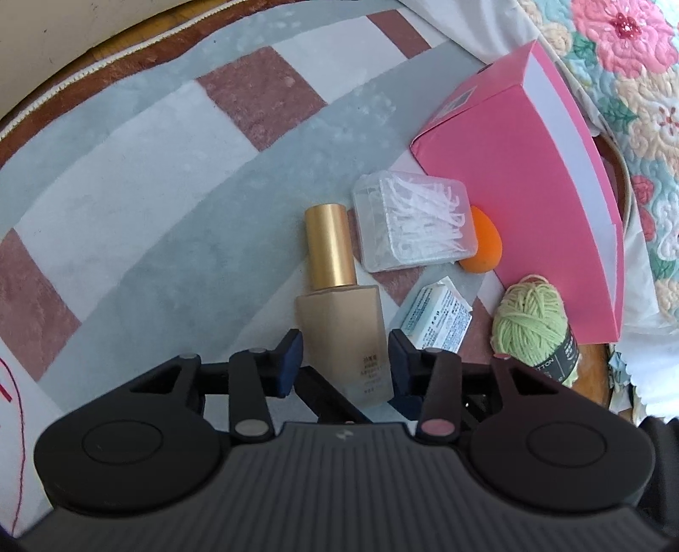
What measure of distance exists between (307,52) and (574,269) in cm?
27.8

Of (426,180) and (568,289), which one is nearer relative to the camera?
(426,180)

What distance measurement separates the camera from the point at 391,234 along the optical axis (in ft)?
0.610

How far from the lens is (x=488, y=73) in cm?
23.2

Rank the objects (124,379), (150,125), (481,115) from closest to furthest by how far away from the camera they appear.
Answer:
(124,379), (150,125), (481,115)

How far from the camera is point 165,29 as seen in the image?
5.73 inches

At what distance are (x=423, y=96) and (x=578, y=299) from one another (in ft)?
0.792

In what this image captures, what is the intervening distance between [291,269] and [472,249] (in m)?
0.132

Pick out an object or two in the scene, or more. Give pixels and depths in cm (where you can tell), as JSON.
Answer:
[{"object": "white printed packet", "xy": [437, 319], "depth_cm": 19.9}, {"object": "green yarn ball", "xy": [530, 322], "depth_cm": 22.0}, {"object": "pink box", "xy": [534, 178], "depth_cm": 18.8}, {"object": "orange sponge", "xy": [484, 246], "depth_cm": 22.8}, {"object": "floral quilt", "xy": [627, 63]}, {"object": "beige foundation bottle", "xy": [339, 327], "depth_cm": 13.8}]

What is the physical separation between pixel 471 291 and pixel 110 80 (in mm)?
312

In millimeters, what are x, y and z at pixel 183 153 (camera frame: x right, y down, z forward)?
(-86, -59, 149)

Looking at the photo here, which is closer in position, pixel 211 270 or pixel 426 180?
pixel 211 270

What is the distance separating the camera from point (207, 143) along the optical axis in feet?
0.516

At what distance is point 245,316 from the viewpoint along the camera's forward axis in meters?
0.157

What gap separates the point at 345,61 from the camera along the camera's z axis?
222mm

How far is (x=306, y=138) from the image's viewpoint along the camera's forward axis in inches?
7.55

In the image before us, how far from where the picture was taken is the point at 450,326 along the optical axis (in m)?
0.205

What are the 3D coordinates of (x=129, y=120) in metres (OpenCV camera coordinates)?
(-0.118, -0.078, 0.133)
